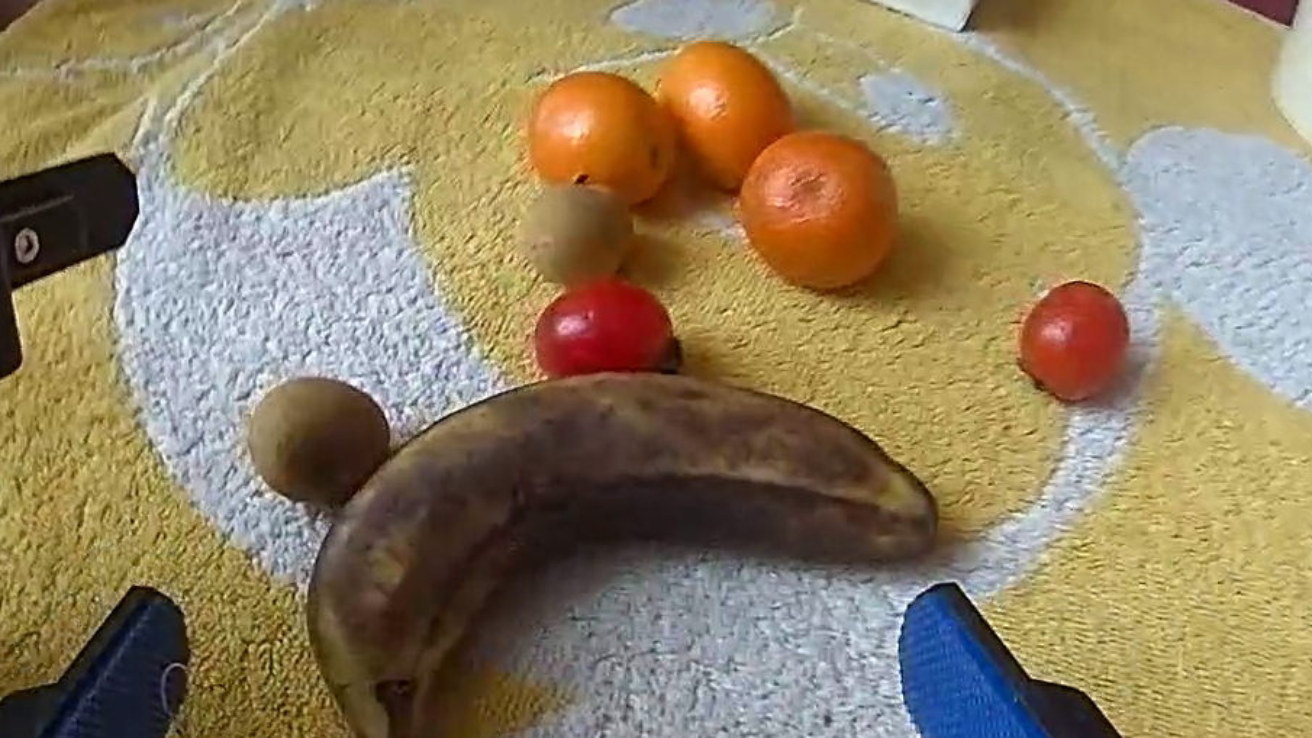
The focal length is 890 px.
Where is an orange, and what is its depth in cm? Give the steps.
Pixel: (815, 197)
Edges: (817, 132), (817, 289)
Size in pixels = 289 - 132 = 157 px
Actual size ≈ 3.9 cm
Distance = focal length · actual size / size in pixels = 890 · 3.9 / 157 = 22.1 cm
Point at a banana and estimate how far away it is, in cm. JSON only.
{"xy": [532, 473], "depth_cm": 16.0}
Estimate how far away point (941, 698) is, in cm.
9.7
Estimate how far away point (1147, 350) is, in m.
0.201
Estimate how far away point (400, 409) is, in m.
0.204
